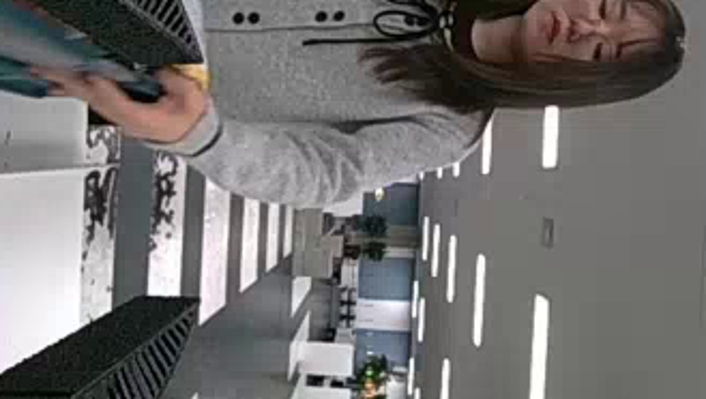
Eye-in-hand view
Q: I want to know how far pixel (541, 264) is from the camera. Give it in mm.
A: 4233 mm
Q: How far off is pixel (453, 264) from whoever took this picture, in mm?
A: 8497 mm
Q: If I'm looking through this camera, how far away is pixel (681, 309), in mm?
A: 2295 mm
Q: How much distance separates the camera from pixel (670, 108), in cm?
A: 243.4 cm
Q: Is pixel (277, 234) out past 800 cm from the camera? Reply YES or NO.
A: NO
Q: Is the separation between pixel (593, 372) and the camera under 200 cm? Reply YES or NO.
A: NO
